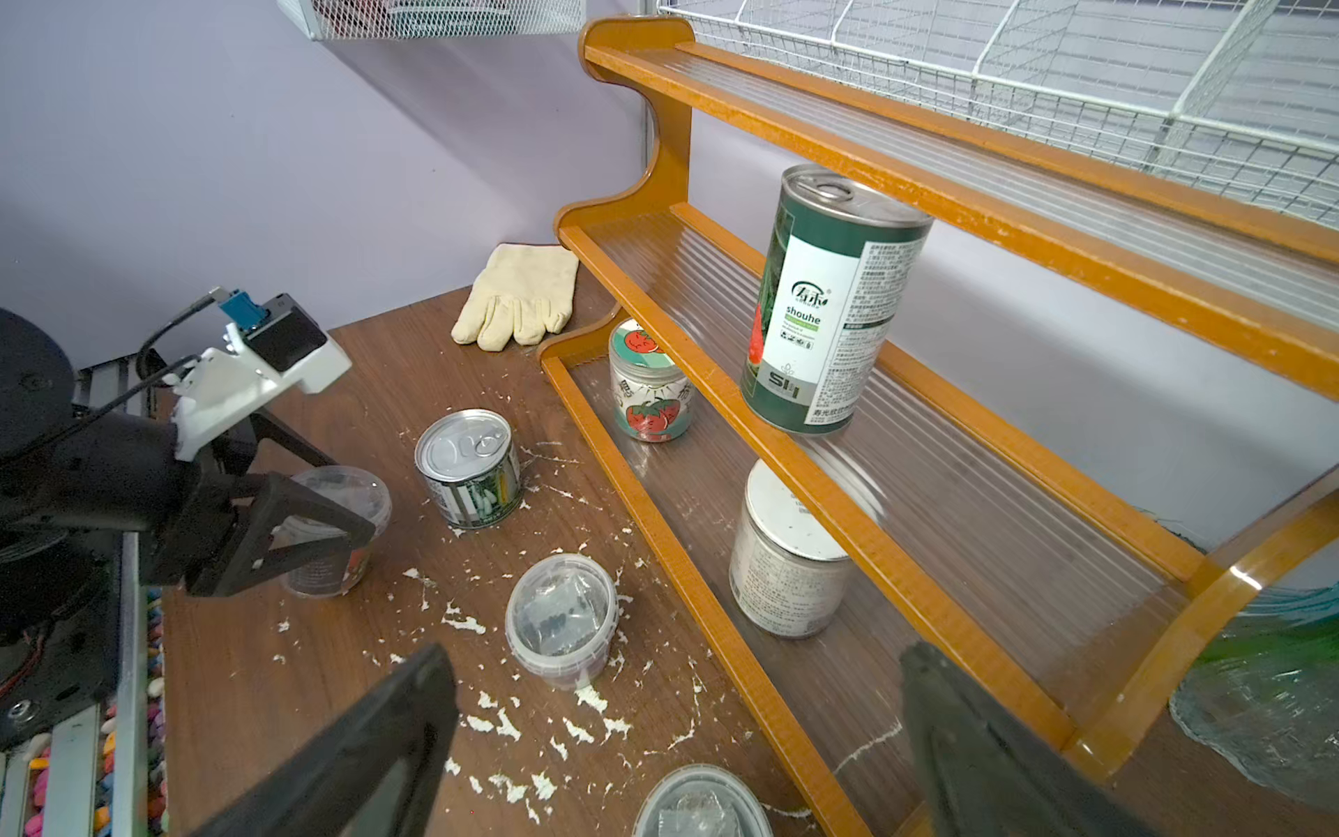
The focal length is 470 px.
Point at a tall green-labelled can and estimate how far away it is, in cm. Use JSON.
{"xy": [833, 304], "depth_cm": 22.4}
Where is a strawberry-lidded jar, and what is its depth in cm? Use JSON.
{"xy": [648, 391], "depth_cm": 42.0}
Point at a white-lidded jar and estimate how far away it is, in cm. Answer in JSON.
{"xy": [789, 572], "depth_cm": 28.8}
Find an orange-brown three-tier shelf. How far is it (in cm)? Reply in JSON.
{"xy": [671, 131], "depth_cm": 45.1}
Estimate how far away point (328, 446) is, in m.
0.464
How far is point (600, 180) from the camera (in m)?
0.777
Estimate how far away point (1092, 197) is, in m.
0.194
